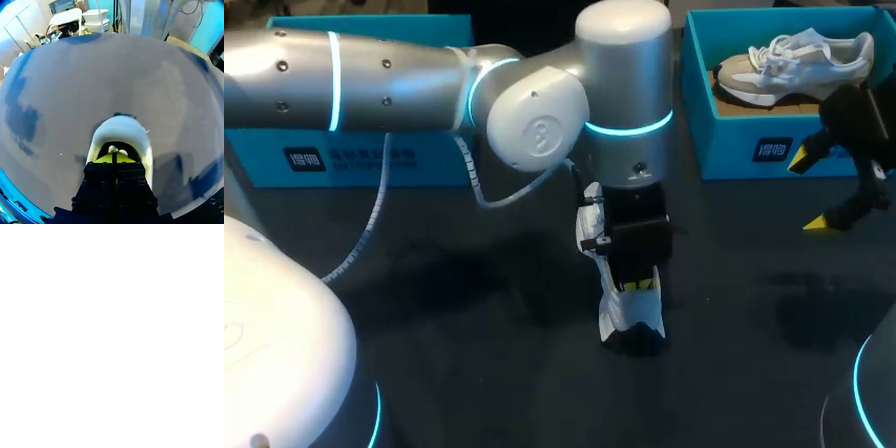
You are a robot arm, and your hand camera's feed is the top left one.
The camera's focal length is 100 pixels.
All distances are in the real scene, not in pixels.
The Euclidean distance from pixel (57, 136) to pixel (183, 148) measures 10.8 in.
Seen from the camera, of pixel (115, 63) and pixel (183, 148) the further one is pixel (115, 63).
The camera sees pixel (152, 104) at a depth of 7.5 in.
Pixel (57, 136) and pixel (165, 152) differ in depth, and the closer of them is pixel (165, 152).
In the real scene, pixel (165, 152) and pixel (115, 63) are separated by 9.2 in, point to point.
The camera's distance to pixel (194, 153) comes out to 6.0 in.
